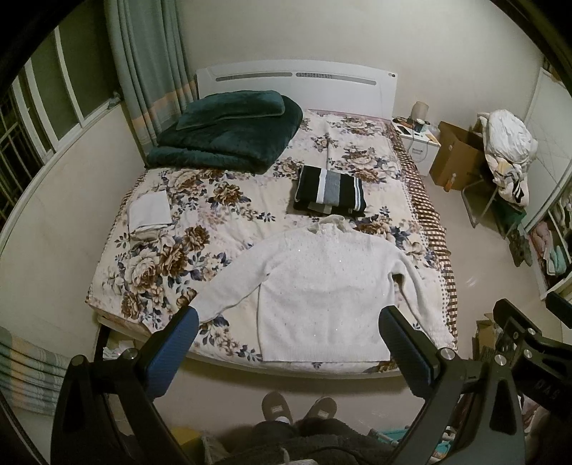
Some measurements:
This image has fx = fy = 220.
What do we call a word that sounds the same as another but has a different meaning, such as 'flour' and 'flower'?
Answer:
It is called a homophone.
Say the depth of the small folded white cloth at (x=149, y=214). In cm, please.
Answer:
It's about 87.6 cm away.
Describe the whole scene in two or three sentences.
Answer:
A bed with a cream floral cover stands in a small room, with a white long-sleeved garment spread out on it. A folded striped item, a small white cloth and a dark green folded blanket also lie on the bed. There is a window with a curtain on the left, and a cardboard box and a pile of white fabric on the right.
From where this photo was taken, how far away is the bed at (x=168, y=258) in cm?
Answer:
Its depth is about 79.3 cm.
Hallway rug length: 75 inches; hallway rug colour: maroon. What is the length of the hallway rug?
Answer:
75 inches
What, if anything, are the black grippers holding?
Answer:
Nothing
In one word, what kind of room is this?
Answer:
Bedroom
